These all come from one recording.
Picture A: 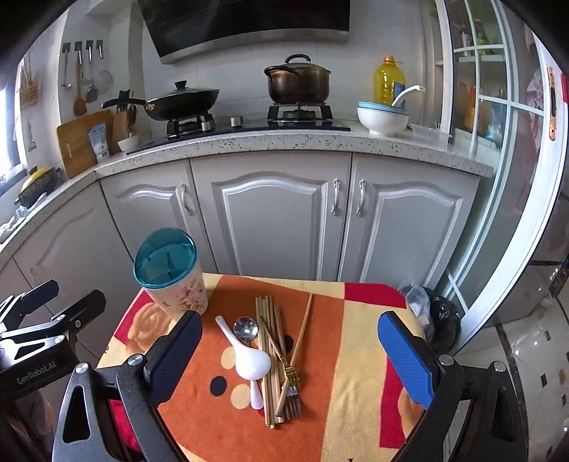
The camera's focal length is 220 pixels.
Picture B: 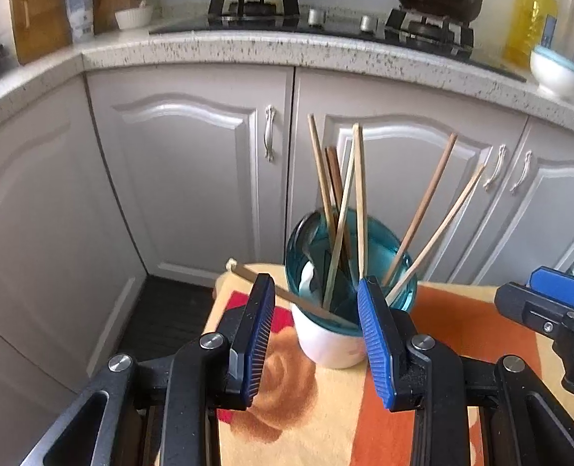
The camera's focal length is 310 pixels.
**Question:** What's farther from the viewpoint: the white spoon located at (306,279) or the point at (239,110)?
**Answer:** It would be the point at (239,110).

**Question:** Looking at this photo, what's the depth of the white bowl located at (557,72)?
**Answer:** Close to 13.9 inches.

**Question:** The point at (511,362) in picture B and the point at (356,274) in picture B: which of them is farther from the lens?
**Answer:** It's the point at (356,274) in picture B.

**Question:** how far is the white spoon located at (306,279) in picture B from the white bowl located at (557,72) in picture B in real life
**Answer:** About 23.7 inches apart.

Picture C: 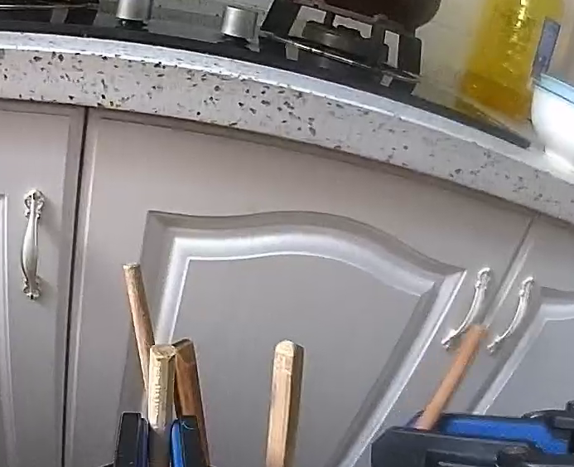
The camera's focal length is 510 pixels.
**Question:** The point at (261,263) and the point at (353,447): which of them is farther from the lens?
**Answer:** The point at (353,447), it's more distant.

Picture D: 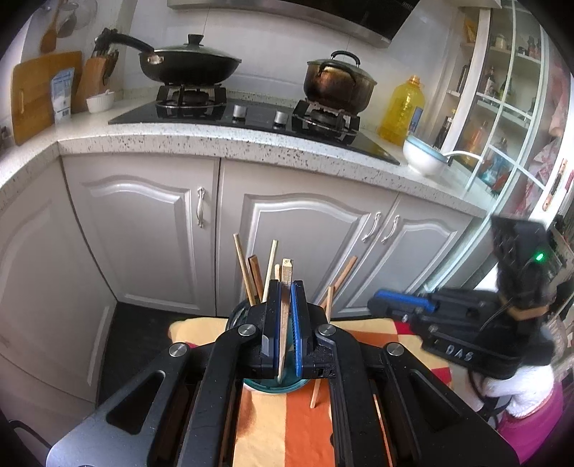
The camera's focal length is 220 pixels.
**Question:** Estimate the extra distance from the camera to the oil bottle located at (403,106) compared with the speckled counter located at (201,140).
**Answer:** Around 14.5 inches, I think.

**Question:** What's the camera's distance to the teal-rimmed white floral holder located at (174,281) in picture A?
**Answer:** I'd say 11.6 inches.

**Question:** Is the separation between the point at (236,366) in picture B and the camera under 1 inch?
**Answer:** No

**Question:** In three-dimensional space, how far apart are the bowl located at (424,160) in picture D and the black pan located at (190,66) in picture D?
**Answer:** It comes to 25.6 inches.

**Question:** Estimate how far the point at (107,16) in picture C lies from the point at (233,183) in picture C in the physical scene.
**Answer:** roughly 9.3 inches

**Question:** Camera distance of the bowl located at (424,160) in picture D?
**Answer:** Around 18.9 inches.

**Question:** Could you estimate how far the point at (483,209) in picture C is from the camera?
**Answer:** The camera is 18.8 inches from the point at (483,209) in picture C.

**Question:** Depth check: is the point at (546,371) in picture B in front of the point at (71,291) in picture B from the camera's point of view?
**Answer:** Yes

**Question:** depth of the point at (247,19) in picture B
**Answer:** Roughly 21.8 inches.

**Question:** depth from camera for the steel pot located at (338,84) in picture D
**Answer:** The steel pot located at (338,84) in picture D sits about 19.6 inches away.

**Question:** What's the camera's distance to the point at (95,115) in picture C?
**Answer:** Somewhere near 14.3 inches.

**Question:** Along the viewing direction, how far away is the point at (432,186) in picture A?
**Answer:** Somewhere near 20.0 inches.

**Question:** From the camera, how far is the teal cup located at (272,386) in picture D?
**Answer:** 8.5 inches.

